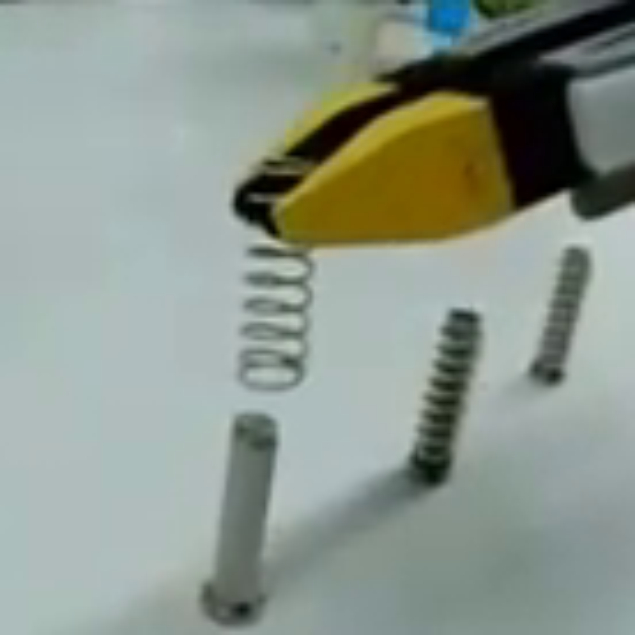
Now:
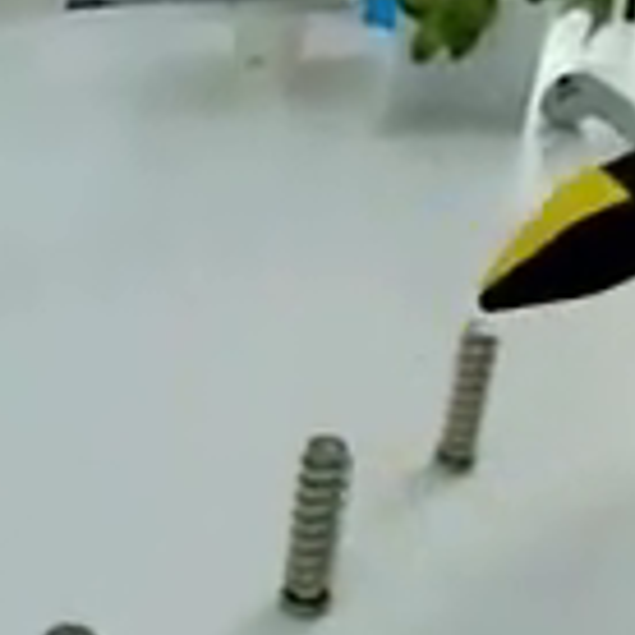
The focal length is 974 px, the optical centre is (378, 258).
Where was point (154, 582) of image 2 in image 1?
[288, 446]
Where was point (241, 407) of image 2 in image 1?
[350, 322]
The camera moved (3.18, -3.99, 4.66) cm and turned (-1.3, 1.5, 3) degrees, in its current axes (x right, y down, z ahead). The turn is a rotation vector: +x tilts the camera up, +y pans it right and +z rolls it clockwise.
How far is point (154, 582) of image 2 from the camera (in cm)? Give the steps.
In image 1: (288, 446)
Lens distortion: too large to triangulate
Depth ≈ 27.7 cm
